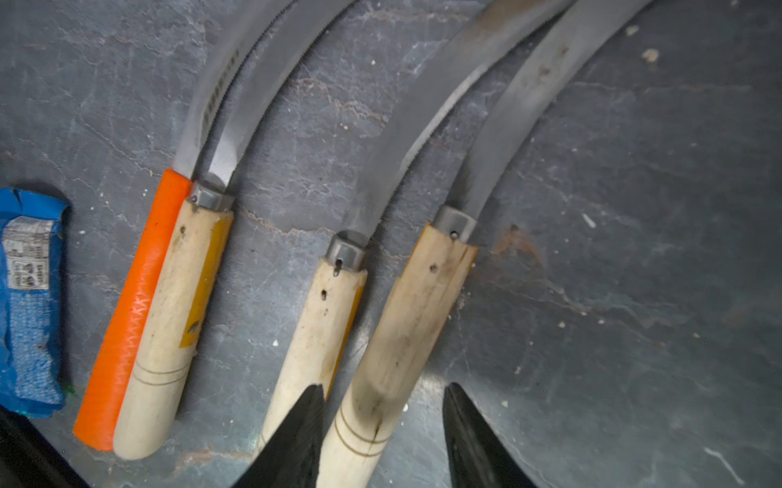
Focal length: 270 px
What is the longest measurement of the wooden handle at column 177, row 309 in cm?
approx. 12.5 centimetres
